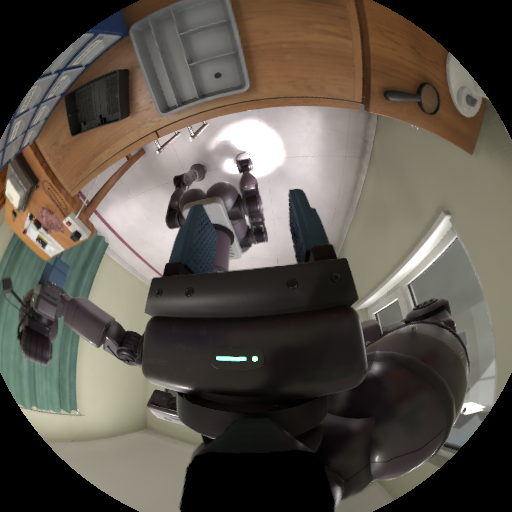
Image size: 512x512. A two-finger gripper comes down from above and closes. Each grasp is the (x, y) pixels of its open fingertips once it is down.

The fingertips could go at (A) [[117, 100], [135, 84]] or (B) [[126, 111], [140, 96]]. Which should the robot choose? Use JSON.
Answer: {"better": "A", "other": "finger_hits_object"}

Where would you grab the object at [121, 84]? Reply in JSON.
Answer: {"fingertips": [[115, 83], [138, 89]]}

